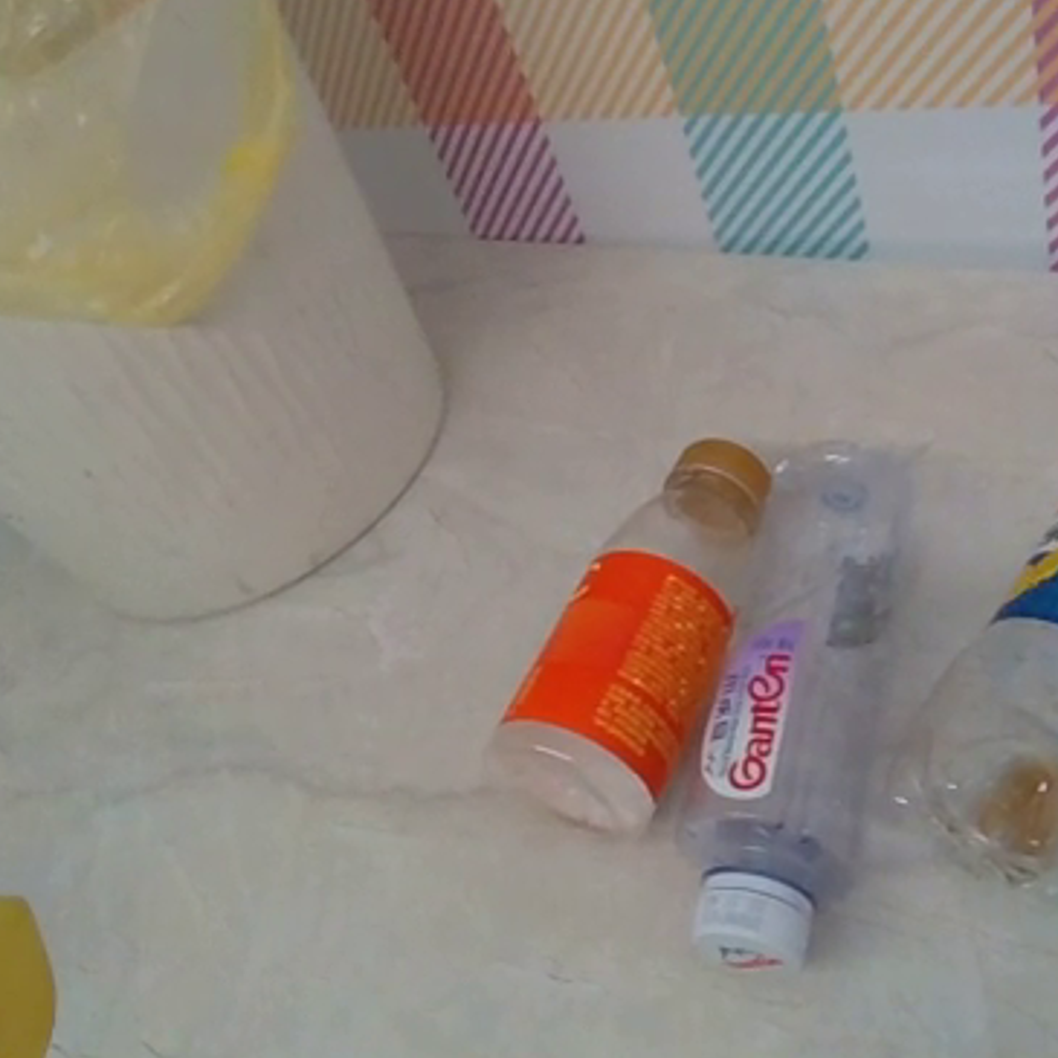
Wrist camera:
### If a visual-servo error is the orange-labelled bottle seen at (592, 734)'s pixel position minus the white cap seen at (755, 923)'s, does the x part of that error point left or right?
left

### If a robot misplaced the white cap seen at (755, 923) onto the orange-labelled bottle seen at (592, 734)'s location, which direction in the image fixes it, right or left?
right

